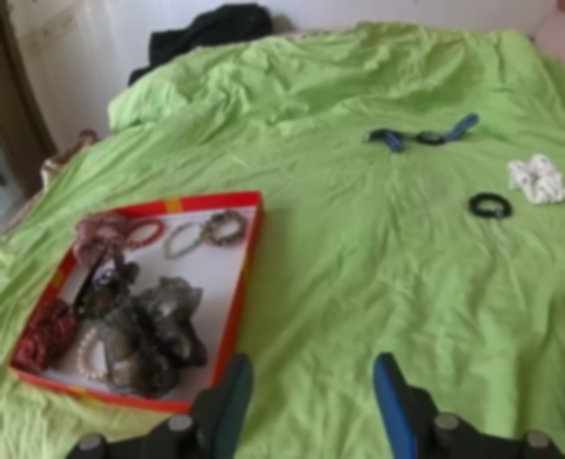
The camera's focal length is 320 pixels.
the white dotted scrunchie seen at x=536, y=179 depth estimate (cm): 33.1
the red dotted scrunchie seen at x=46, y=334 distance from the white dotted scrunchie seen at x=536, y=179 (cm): 63.0
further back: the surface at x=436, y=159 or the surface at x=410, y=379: surface at x=436, y=159
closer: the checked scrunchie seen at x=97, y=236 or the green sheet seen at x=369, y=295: green sheet
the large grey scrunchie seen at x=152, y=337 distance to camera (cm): 21.5
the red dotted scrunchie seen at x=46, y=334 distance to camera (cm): 25.4
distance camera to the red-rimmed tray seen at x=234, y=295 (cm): 26.0
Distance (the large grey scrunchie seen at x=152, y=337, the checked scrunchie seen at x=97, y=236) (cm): 22.7
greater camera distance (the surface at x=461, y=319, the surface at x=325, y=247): surface at x=325, y=247
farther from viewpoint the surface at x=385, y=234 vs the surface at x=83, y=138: surface at x=83, y=138
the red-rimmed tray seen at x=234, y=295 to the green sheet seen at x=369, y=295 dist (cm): 11.7
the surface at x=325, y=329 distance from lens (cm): 24.6
